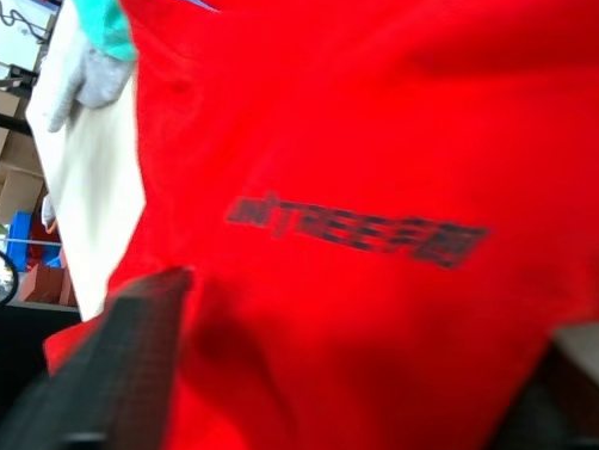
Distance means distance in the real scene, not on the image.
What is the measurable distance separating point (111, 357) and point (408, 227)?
49mm

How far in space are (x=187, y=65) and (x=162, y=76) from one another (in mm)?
21

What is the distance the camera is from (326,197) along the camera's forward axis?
0.312 feet

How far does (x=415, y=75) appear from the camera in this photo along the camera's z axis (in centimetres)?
9.1

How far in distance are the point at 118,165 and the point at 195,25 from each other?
5.21 inches

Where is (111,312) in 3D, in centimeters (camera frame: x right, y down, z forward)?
(-3.0, 1.4, 7.2)

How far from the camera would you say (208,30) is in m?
0.177

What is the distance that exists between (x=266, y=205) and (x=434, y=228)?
0.156 feet

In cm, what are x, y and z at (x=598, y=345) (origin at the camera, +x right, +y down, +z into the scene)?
(4.4, 1.8, 7.0)

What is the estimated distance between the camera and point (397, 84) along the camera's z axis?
3.69 inches

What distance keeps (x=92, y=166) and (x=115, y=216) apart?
3.23 inches

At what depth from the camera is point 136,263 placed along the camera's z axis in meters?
0.189

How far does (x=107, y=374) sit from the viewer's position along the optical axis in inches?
2.38

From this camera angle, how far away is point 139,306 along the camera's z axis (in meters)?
0.073

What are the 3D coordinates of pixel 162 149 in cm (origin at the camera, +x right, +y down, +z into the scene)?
(-5.7, -3.1, 19.2)

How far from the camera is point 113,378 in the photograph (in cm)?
6.0

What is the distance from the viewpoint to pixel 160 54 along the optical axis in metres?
0.200
